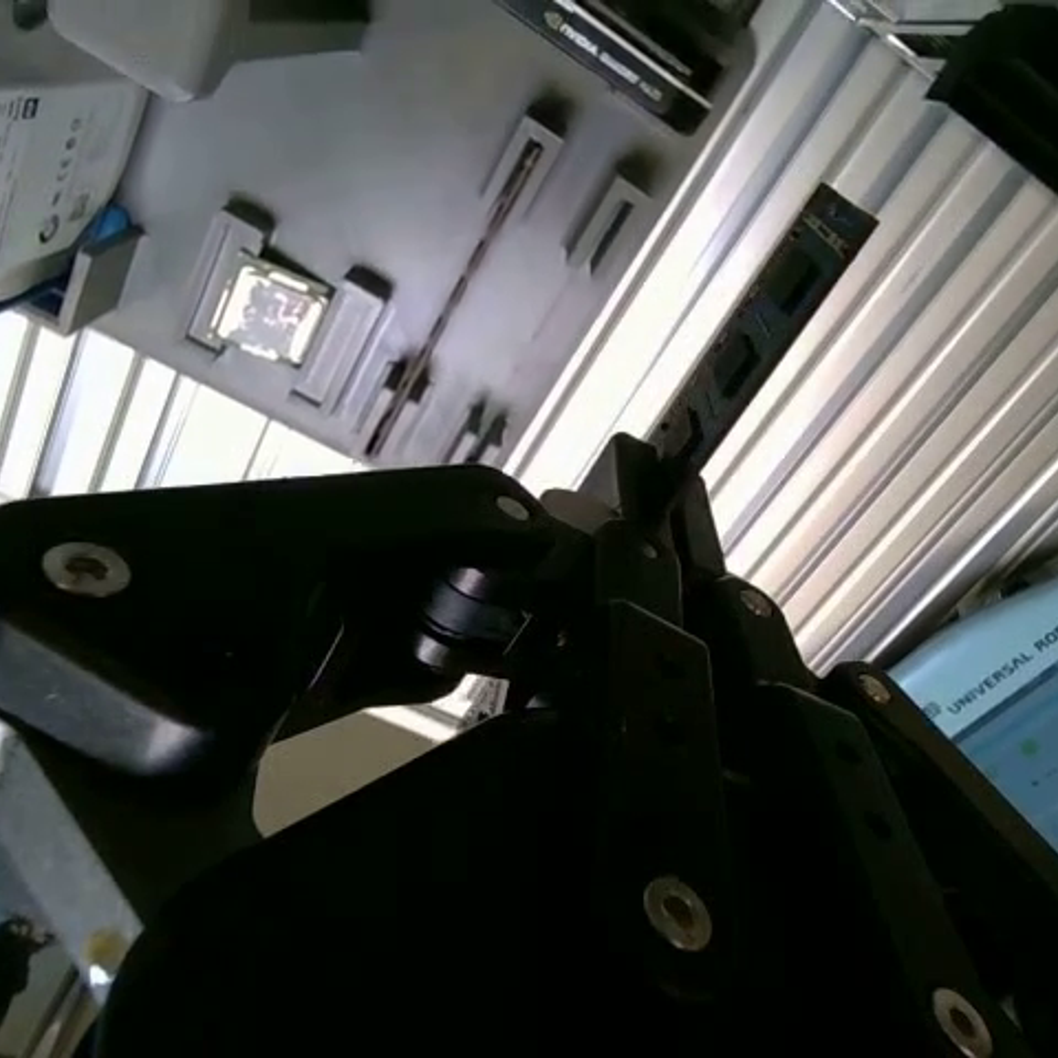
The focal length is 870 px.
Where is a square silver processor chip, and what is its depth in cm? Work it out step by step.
Pixel: (272, 307)
Edges: (251, 353), (287, 270)
Span in pixels = sqrt((287 - 251)^2 + (353 - 270)^2) = 90 px
True span ≈ 3.5 cm
Distance from the camera = focal length * true span / span in pixels = 870 * 3.5 / 90 = 33.8 cm
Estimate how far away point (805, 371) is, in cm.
35.8
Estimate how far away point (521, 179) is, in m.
0.29
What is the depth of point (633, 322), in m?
0.35
